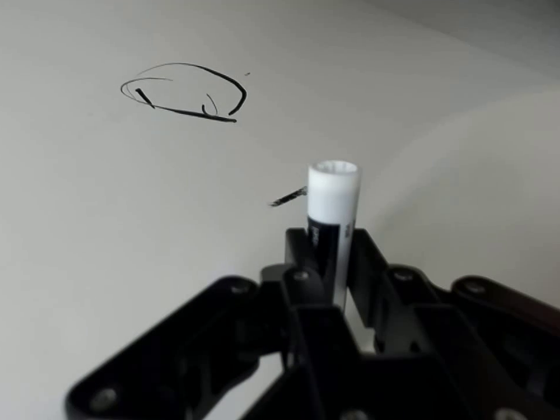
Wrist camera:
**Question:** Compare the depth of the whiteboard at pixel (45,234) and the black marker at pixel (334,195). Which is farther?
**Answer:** The whiteboard.

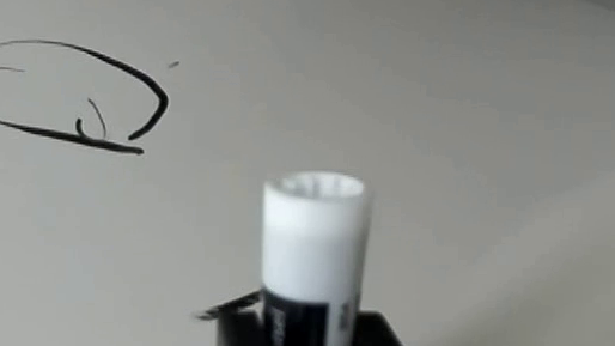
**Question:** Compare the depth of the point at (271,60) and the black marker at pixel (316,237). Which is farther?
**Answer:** The point at (271,60).

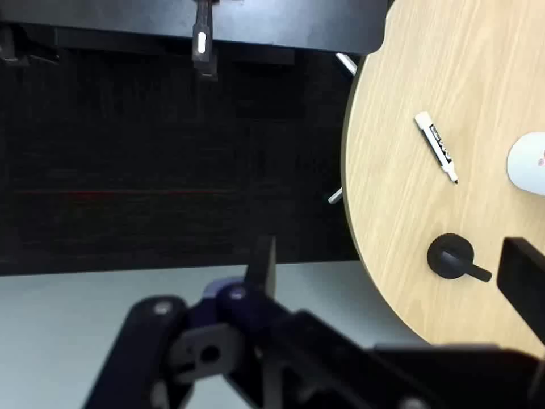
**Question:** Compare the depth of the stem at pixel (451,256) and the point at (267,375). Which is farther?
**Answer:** The stem at pixel (451,256).

